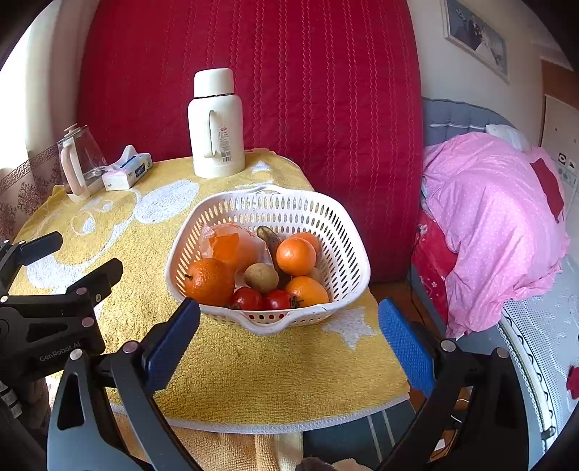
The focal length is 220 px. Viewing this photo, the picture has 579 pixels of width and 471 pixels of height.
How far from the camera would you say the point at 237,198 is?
0.857ft

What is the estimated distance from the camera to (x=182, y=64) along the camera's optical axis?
0.651 meters

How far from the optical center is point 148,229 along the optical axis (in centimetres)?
31.3

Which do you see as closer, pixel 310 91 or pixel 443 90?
pixel 310 91

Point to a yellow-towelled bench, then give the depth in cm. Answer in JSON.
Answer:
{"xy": [224, 376], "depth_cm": 15.5}

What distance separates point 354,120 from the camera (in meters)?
0.830

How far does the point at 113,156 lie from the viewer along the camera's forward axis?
2.488 ft

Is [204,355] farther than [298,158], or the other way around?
[298,158]

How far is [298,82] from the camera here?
0.755m

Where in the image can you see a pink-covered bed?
[491, 217]

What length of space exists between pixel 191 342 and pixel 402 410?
0.205 m

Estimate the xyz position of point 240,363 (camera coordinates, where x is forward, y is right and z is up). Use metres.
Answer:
(0.167, -0.040, -0.108)

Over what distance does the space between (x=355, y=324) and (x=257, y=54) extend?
99.1 centimetres

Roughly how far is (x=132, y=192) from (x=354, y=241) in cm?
47.8

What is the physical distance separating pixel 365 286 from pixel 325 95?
0.898 metres

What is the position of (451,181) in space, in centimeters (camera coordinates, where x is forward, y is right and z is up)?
(87.1, 82.6, 28.3)

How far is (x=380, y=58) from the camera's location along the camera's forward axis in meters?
0.715

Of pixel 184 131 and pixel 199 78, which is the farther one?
pixel 184 131

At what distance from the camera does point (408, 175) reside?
93.2 cm
